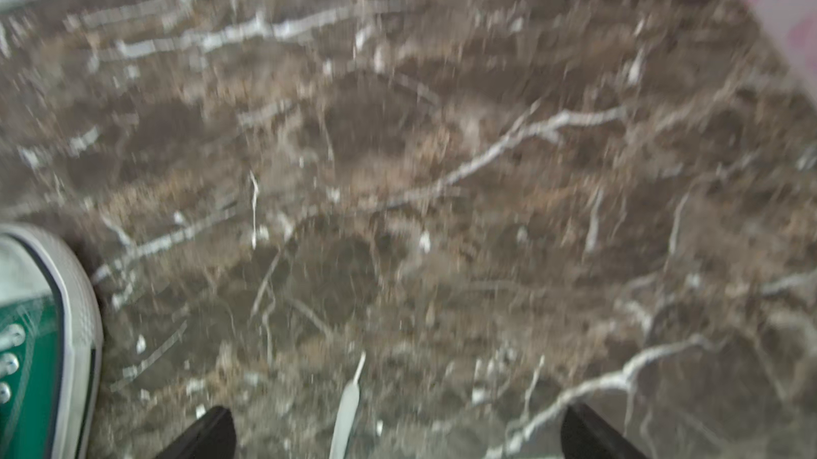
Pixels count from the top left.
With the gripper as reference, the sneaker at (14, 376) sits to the left.
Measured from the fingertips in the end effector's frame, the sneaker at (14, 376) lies 24.2 cm left, 8.8 cm down and 9.6 cm forward.
